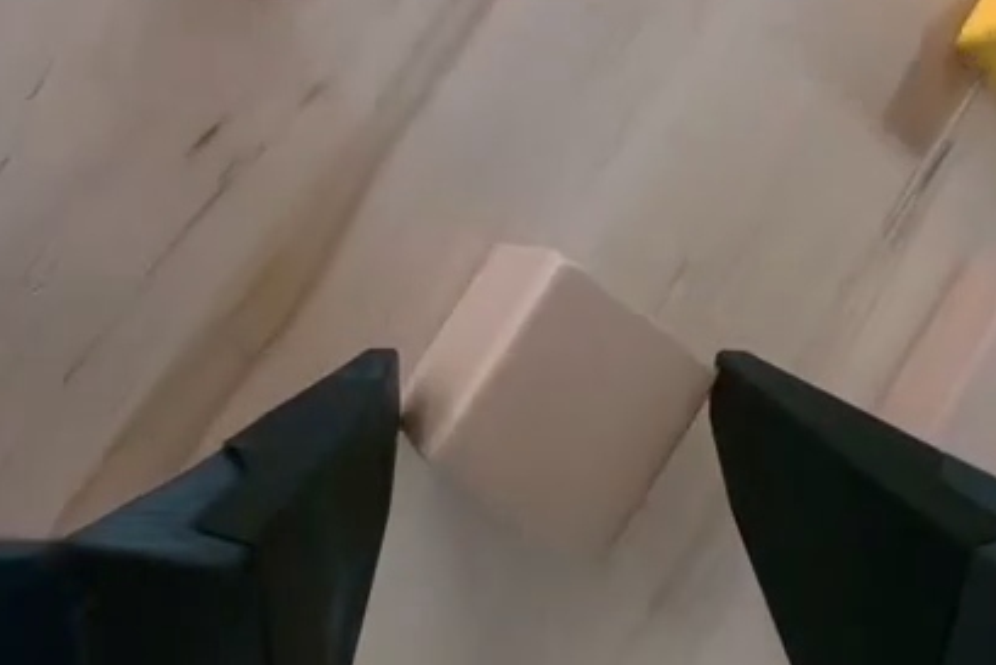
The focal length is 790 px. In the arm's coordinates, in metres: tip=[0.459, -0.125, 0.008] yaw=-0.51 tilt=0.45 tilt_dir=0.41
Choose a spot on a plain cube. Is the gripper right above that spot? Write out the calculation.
Plain cube: at (561, 393)
Where the gripper would land: (569, 390)
Gap right in the image ≈ -0.004 m
Gap up in the image ≈ 0.001 m
Image right, in the arm's axes = (cos(yaw), sin(yaw)) = (cos(-0.51), sin(-0.51)) = (0.873, -0.488)
Image up, in the arm's axes = (-sin(yaw), cos(yaw)) = (0.488, 0.873)
Move = gap right × image right + gap up × image up = -0.004 × (0.873, -0.488) + 0.001 × (0.488, 0.873) = (-0.003, 0.003) m
Goal = tip + move = (0.459, -0.125) + (-0.003, 0.003) = (0.456, -0.122) m
Distance to move = √((-0.003)² + 0.003²) = 0.004 m
Lined up (within 0.02 m)? 0.004 < 0.02, so yes
